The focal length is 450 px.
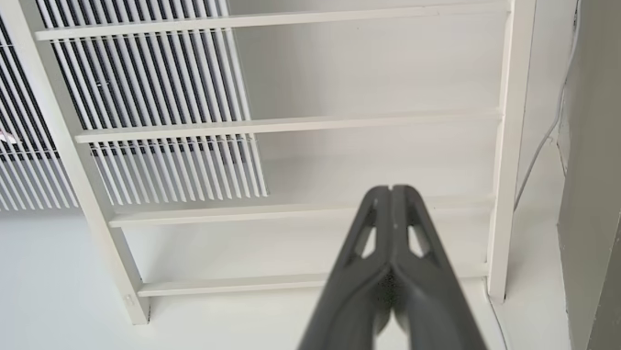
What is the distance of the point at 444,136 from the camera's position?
105.5 centimetres

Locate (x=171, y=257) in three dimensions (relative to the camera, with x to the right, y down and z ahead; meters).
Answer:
(-0.327, 0.197, 1.142)

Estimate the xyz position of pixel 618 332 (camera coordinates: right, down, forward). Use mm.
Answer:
(626, 322, 832)

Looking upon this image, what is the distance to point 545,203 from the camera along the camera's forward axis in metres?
1.02

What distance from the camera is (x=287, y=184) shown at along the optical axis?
1144 millimetres

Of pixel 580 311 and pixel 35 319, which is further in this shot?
pixel 35 319

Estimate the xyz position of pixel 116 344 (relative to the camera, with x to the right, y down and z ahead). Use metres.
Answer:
(-0.443, 0.394, 1.123)

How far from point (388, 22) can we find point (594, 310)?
2.391 ft

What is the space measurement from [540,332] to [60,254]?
1.17m

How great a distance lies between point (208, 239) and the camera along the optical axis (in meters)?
1.14

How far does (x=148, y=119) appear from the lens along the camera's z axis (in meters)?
0.92

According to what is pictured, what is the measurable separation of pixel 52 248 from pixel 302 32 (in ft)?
2.69

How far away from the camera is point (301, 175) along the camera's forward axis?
114.5 centimetres

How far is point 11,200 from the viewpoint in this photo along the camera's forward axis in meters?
1.23

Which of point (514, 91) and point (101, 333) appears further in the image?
point (101, 333)

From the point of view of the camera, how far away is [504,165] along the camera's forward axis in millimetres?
827

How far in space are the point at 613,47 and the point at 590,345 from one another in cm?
60.8

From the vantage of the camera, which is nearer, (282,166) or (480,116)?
(480,116)

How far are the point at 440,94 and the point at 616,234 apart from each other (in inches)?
18.74

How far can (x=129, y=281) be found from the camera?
107.0cm

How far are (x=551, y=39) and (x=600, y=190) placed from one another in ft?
1.14
